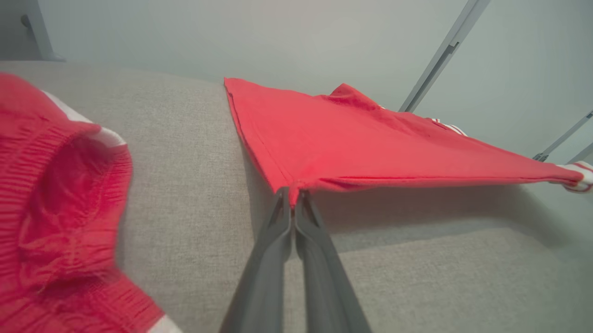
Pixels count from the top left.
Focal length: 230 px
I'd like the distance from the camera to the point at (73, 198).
Around 0.121 metres
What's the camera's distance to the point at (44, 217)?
Around 0.101 metres
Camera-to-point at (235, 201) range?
Around 0.165 metres
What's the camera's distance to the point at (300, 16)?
Around 0.500 metres
